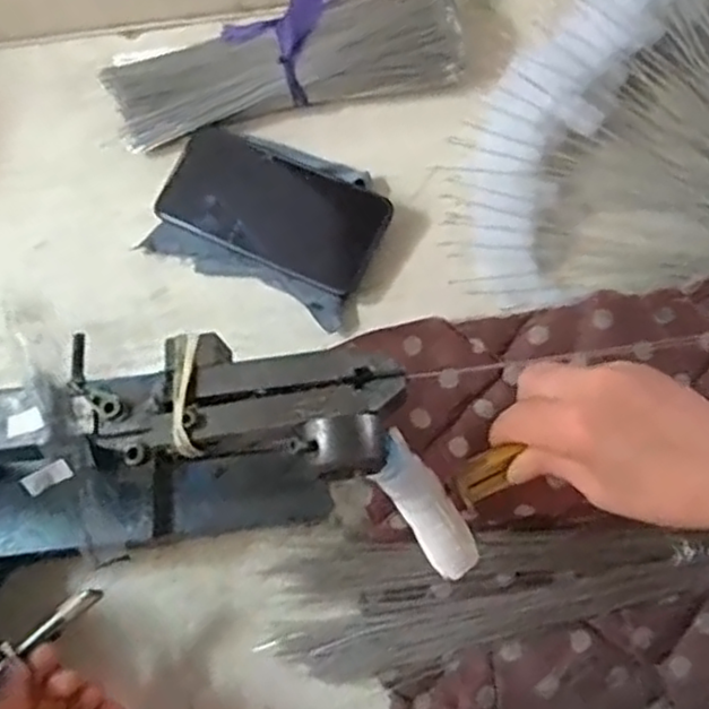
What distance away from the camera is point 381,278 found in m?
0.55

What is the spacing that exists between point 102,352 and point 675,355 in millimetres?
380

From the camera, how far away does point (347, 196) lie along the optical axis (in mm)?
553

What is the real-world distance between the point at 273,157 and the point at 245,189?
0.03m

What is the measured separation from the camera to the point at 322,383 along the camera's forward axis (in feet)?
1.18

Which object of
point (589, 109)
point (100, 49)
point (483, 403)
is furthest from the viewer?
point (100, 49)

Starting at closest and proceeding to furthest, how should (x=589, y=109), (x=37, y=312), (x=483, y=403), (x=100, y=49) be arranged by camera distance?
(x=37, y=312) < (x=483, y=403) < (x=589, y=109) < (x=100, y=49)

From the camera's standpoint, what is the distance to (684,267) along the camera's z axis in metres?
0.51

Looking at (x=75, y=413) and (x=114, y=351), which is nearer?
(x=75, y=413)

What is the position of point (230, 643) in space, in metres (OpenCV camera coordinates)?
(-0.074, 0.175, 0.485)

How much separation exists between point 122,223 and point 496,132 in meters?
0.28

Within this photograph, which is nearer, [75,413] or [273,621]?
[75,413]

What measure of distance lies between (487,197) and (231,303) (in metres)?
0.19

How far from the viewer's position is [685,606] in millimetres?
445

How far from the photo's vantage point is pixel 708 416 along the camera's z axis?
336mm

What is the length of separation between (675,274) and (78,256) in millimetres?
427

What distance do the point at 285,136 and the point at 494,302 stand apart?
212 mm

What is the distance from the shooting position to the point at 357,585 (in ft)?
1.57

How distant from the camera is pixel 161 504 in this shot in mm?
471

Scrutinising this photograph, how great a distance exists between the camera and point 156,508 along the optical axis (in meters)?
0.47

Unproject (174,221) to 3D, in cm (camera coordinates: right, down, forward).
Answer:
(-12.9, -9.7, 57.1)

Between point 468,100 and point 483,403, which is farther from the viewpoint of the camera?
point 468,100

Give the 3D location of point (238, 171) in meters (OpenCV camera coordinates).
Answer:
(-0.084, -0.133, 0.567)
